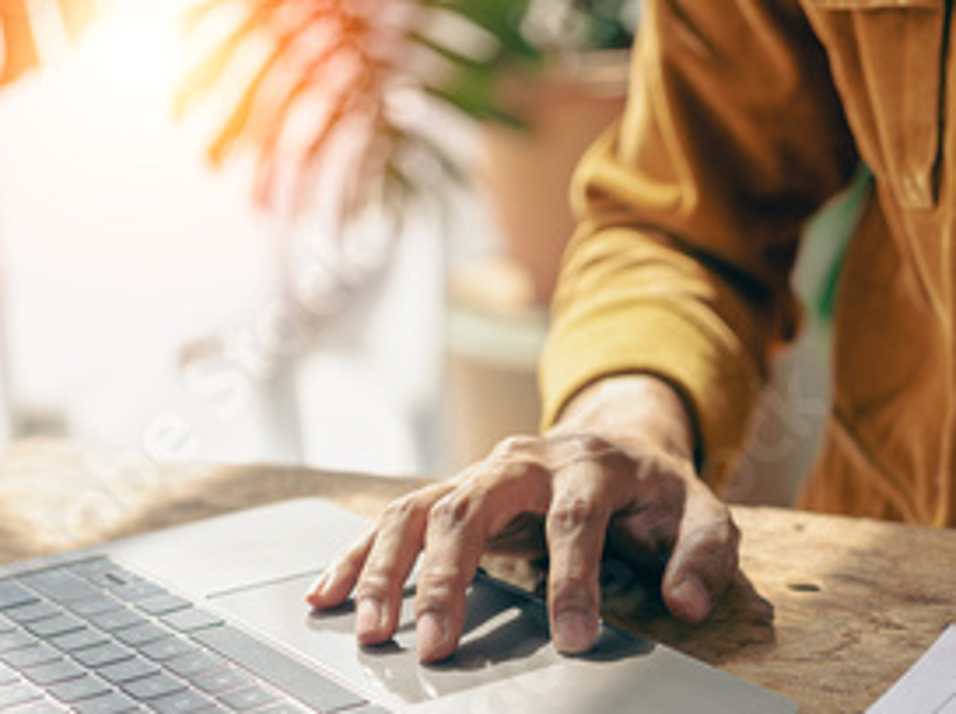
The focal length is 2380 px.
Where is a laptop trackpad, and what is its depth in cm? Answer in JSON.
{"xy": [397, 663], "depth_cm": 80.4}
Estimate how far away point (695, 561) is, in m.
0.887
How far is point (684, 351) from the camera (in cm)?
112.1
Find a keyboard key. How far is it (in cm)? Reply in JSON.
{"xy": [281, 670], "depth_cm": 79.7}
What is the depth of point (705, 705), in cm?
76.9
